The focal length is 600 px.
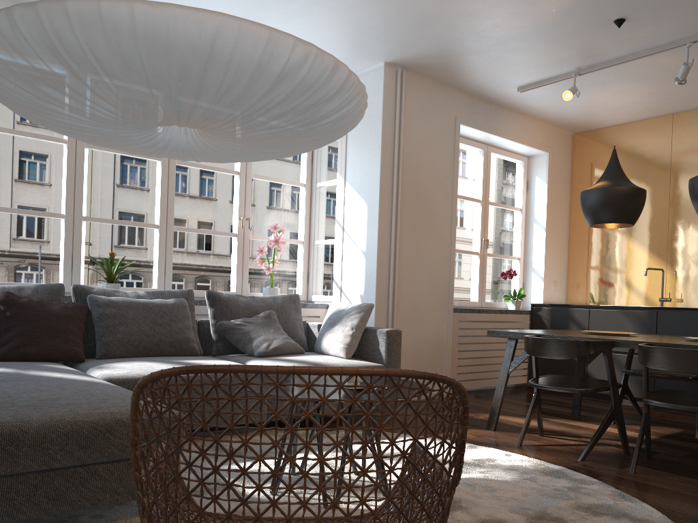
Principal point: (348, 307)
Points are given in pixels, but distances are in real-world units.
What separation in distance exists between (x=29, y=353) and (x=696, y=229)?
5.65 m

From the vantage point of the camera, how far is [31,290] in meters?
3.62

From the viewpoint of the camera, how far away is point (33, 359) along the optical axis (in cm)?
333

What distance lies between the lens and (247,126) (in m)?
2.16

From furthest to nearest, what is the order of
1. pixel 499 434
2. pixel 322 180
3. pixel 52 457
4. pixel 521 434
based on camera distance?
pixel 322 180
pixel 499 434
pixel 521 434
pixel 52 457

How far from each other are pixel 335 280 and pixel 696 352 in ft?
10.0

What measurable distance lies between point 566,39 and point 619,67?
752 millimetres

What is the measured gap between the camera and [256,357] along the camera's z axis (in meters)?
4.07

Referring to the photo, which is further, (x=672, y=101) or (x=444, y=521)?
(x=672, y=101)

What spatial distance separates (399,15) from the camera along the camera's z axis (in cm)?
408

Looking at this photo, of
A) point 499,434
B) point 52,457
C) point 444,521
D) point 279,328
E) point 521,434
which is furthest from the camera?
point 279,328

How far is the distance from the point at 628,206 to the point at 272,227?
108 inches

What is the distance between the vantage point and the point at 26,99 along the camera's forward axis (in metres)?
2.05

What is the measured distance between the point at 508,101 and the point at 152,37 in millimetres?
4682

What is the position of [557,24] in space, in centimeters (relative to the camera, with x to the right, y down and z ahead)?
(143, -194, 413)

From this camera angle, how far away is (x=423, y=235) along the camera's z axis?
524 centimetres

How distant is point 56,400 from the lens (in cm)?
220

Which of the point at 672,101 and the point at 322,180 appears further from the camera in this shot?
the point at 322,180

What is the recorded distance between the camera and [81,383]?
263 centimetres

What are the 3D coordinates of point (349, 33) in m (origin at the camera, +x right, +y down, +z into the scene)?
(0.00, -1.99, 4.38)

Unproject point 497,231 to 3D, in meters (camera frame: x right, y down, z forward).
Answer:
(12.69, -6.42, 51.58)

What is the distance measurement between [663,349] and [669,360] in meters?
0.06

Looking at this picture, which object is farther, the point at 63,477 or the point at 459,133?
the point at 459,133
